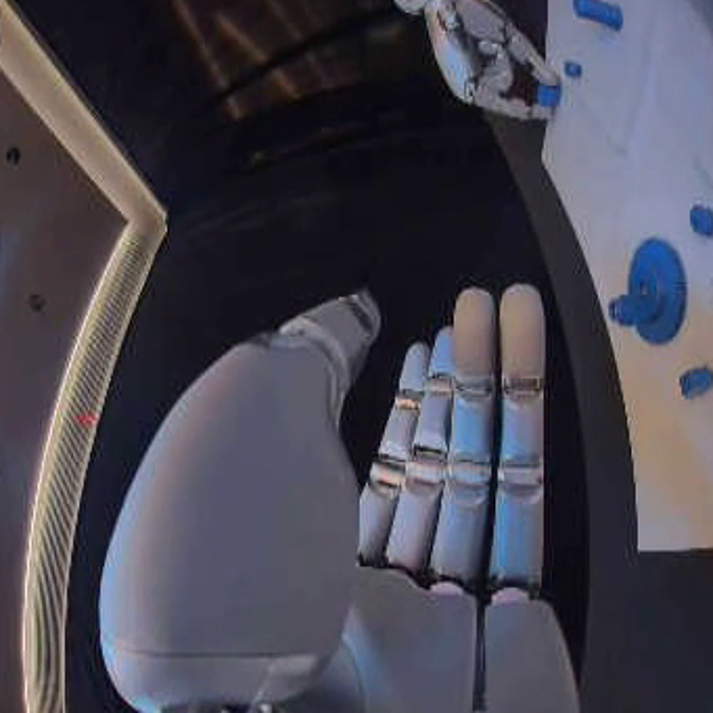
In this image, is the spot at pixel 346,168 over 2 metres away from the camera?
no

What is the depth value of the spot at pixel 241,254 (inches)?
41.5 inches

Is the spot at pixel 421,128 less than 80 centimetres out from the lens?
no

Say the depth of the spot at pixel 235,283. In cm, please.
99.4 centimetres

